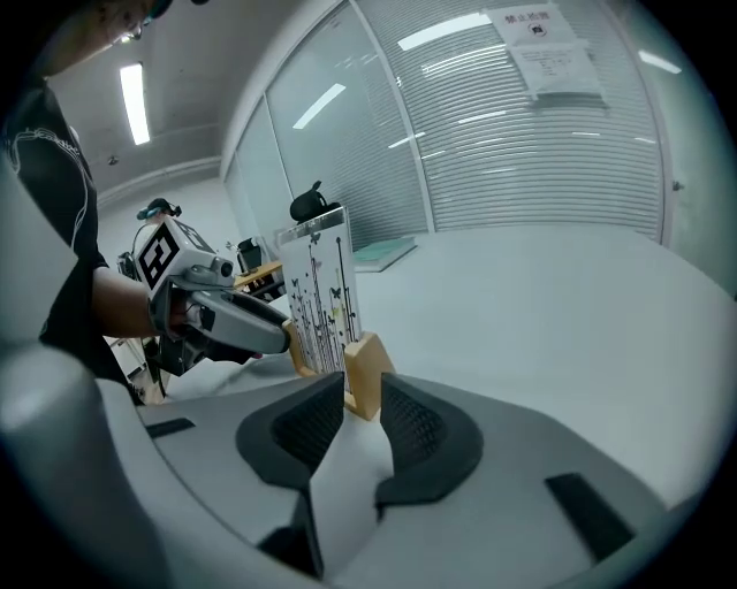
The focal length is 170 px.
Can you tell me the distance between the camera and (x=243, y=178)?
6.039 ft

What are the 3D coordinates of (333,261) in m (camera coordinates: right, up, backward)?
(-0.021, 0.020, -0.113)

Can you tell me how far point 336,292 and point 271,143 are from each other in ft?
6.418

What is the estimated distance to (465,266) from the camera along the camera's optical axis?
326 millimetres

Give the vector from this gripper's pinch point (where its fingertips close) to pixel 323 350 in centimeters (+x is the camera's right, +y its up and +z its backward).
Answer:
(-2.6, 0.7, -2.2)

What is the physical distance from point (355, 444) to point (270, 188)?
2.095 meters

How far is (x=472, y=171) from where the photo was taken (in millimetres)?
566

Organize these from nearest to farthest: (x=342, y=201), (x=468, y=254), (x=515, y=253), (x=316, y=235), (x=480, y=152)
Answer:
(x=316, y=235)
(x=515, y=253)
(x=468, y=254)
(x=480, y=152)
(x=342, y=201)

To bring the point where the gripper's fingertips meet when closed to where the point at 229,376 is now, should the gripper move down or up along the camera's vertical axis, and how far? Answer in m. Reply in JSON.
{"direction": "down", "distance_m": 0.072}

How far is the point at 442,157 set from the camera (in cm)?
60.7

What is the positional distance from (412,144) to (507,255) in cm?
68.9

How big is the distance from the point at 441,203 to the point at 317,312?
0.815m

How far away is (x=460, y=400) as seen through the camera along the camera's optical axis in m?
0.061

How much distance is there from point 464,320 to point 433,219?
71.8 cm

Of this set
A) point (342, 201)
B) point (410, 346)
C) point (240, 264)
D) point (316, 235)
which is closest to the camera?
point (316, 235)

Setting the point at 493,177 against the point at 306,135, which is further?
the point at 306,135

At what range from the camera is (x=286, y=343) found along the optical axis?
5.89 inches

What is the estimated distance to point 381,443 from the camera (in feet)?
0.321

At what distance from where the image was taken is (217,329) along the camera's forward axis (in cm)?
12.8

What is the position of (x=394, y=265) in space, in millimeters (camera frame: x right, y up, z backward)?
(78, 70, -459)

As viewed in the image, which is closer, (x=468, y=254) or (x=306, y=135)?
(x=468, y=254)

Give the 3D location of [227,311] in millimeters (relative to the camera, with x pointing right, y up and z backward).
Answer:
(-123, -18, -131)

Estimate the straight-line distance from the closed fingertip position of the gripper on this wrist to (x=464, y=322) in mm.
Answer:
150

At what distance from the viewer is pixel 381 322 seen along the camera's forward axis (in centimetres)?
23.9

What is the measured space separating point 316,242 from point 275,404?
4.06 inches

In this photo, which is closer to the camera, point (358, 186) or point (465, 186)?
point (465, 186)

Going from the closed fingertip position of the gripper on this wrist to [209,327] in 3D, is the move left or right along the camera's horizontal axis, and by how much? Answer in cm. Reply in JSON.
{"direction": "left", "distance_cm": 13.6}
